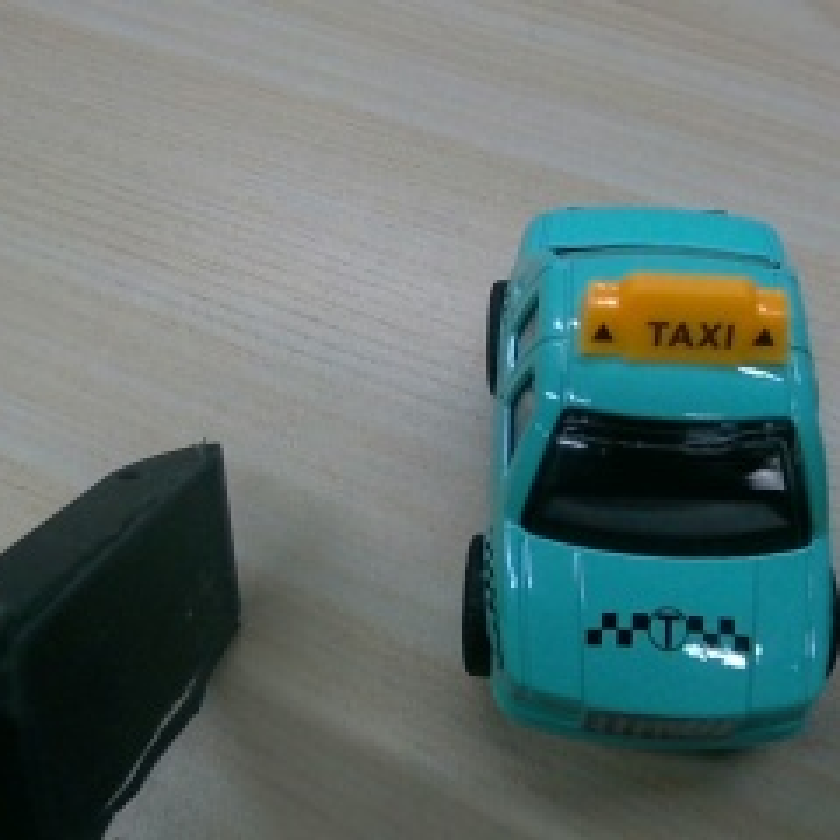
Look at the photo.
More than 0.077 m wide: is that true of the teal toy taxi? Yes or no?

no

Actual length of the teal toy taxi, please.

0.061 m

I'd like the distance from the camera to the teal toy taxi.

0.074 m

